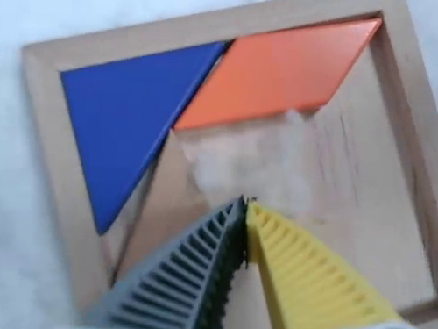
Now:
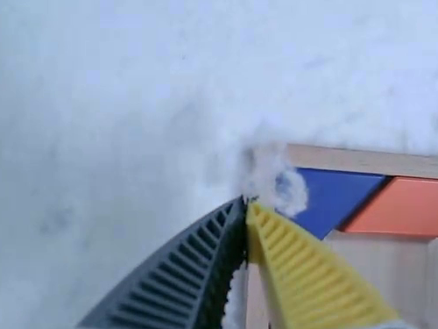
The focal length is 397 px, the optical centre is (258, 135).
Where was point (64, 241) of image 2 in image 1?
out of view
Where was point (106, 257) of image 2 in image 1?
out of view
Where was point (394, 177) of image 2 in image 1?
[237, 40]
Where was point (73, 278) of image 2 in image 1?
out of view
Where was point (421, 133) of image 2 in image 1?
out of view
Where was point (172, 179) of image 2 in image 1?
out of view
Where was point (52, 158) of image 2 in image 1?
out of view
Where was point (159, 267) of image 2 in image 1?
on the gripper
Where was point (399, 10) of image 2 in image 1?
out of view
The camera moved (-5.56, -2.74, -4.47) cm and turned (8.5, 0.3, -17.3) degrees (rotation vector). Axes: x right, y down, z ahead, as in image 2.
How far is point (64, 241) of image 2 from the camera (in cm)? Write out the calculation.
Same point in image 1: out of view, so can't triangulate
Depth by eye ≈ 14.2 cm
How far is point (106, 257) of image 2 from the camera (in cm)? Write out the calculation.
Same point in image 1: out of view, so can't triangulate
Depth by eye ≈ 14.4 cm
